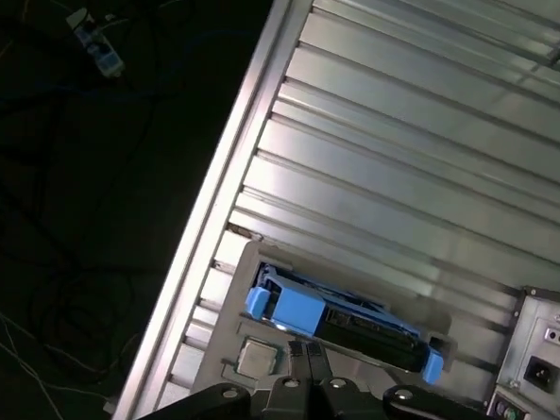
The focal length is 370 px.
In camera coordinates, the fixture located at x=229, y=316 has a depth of 35.7 centimeters.
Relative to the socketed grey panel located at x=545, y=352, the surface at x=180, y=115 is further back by 87.1 centimeters.
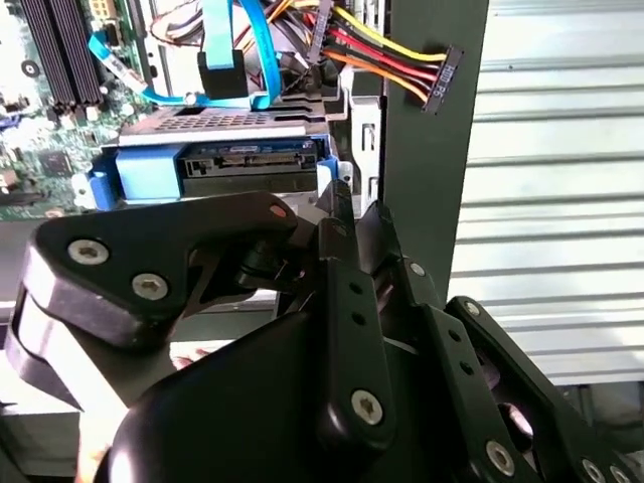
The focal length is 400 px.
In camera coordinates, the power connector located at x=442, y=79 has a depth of 14.0 centimeters.
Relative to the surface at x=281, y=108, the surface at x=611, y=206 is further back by 13.9 centimeters.
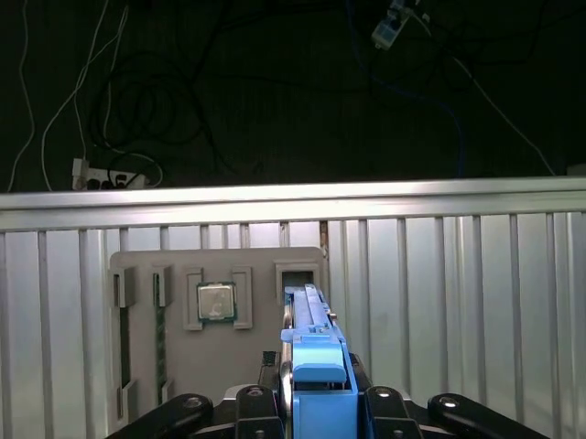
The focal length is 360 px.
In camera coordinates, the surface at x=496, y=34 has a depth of 122.8 centimeters.
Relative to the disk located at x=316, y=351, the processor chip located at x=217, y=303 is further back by 21.4 centimeters.
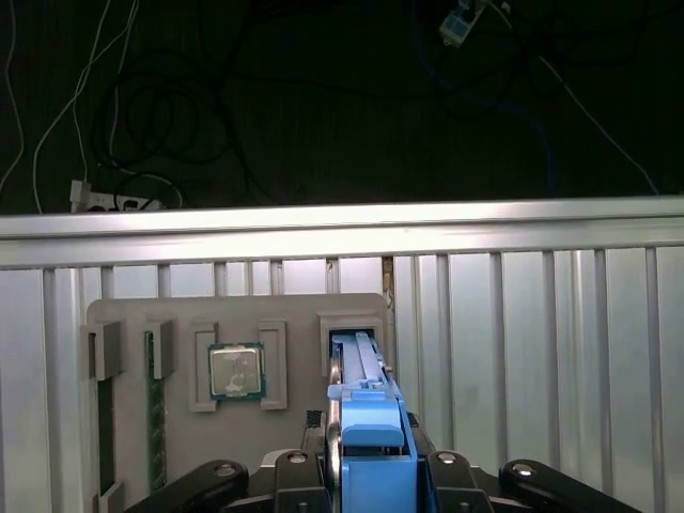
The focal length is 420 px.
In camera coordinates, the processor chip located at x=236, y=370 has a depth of 28.0 centimeters.
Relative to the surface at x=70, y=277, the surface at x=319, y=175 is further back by 83.8 centimeters.
